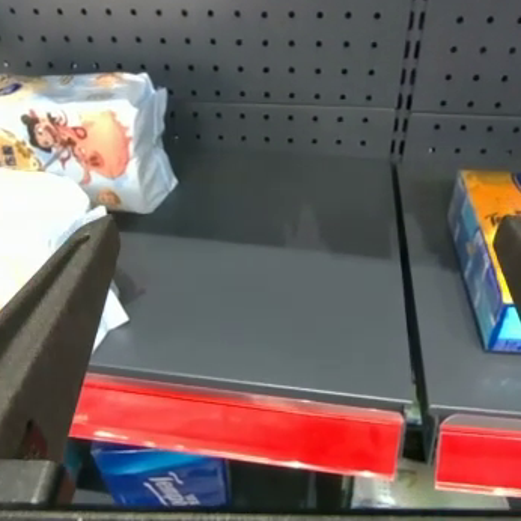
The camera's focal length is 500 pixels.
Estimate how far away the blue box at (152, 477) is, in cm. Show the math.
True size ~ 14.9 cm
Opposite edges: (101, 472), (226, 486)
Size in pixels = sqrt((226 - 101)**2 + (486 - 472)**2) = 126 px
Distance from the camera = focal length * true size / size in pixels = 500 * 14.9 / 126 = 59.1 cm
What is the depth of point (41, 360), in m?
0.083
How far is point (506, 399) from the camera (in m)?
0.291
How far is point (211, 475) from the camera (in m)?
0.589
